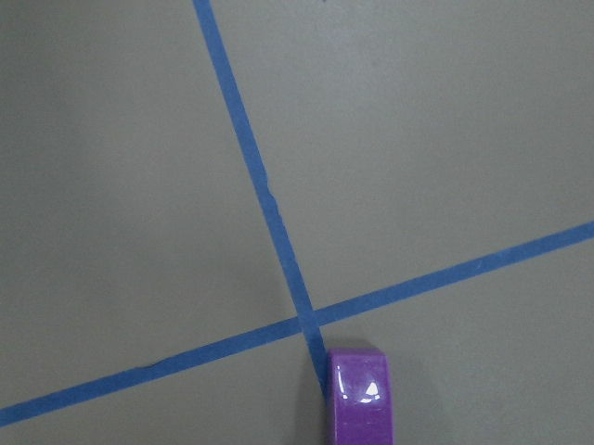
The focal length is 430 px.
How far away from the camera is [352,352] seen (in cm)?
24.4

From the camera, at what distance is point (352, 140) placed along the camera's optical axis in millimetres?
266

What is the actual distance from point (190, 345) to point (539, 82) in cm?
27.0

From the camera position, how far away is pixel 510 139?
0.883 ft

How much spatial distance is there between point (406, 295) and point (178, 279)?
0.14m

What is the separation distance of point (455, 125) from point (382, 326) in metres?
0.13

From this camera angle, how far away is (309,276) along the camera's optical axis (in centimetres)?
25.9

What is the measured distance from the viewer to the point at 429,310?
0.851 feet

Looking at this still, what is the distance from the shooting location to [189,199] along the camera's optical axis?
26.0 cm

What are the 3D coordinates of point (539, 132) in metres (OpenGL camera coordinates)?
(0.152, 0.058, -0.270)

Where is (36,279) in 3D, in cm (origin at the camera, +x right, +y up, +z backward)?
(-15.4, -3.2, -25.4)

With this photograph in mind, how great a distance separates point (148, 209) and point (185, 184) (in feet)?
0.09

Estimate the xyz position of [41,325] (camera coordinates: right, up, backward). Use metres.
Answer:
(-0.150, -0.059, -0.252)

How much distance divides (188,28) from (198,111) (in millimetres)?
54

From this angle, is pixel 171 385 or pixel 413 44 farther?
pixel 413 44

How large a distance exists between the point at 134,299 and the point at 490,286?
214 millimetres

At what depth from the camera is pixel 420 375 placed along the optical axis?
256 mm

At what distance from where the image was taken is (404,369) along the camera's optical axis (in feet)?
0.84

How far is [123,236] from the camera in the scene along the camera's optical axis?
0.26m
